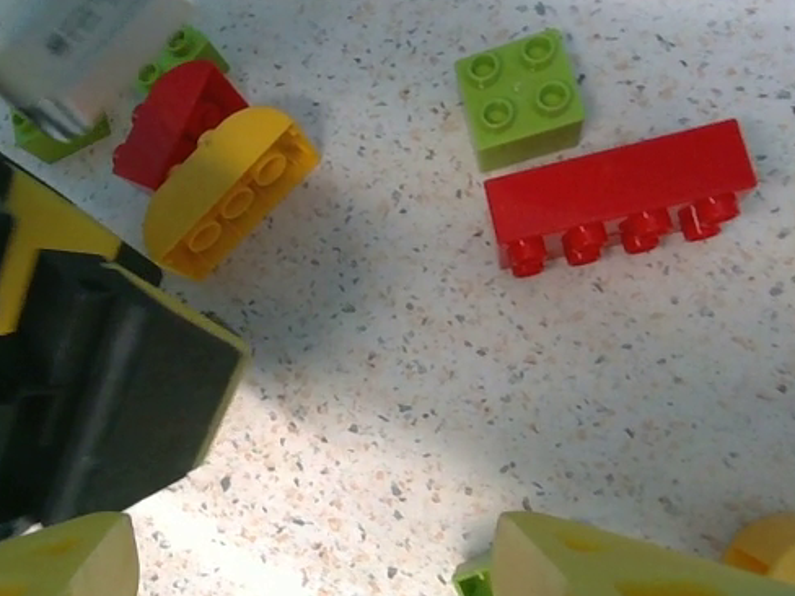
Is the long red brick seen at x=619, y=196 on the left or right of the gripper as seen in the photo? Return JSON. -> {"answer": "right"}
What is the current distance between the fingertips and the green square brick seen at x=522, y=93? [inches] Return JSON. -> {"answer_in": 6.0}
How much more must the gripper move forward for its fingers to be level with the long red brick seen at x=619, y=196? [inches] Return JSON. -> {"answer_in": 3.7}
In the wrist cam view, is the long red brick seen at x=619, y=196 up or down from where the gripper points, and by how much? [inches] Return JSON. Use signs: + is down. -> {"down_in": -1.0}
